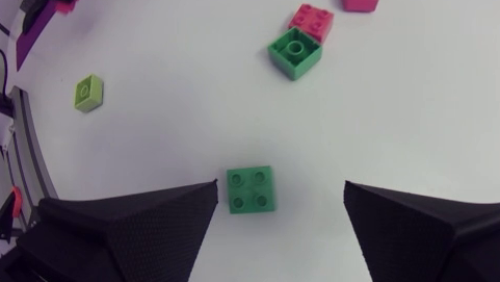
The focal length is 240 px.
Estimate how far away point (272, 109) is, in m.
0.191
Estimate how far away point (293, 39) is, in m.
0.196
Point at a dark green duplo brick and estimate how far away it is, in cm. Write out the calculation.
Location: (250, 184)
Opposite edges: (248, 167), (253, 213)
Size in the image = √((253 − 248)² + (213 − 167)²) = 46 px
Real size ≈ 3.2 cm
Depth = focal length × real size / size in the image = 240 × 3.2 / 46 = 16.7 cm
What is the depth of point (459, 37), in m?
0.204
